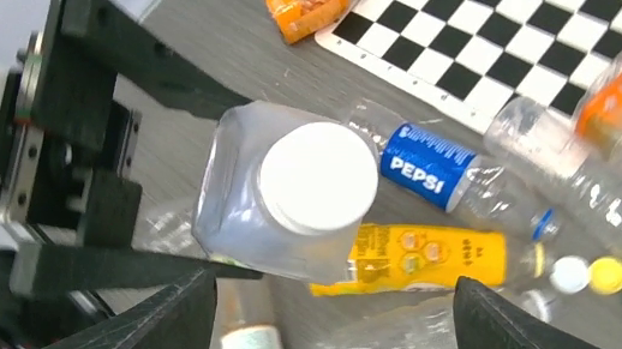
### If one arm comes in from the left edge of the photo and another from the right, which arm is farther from the bottle at (449,174), right or left?
left

### To stack the white cap at (318,166) on top of the bottle at (449,174), which way across the picture must the white cap at (318,166) be moved, right or left?
right

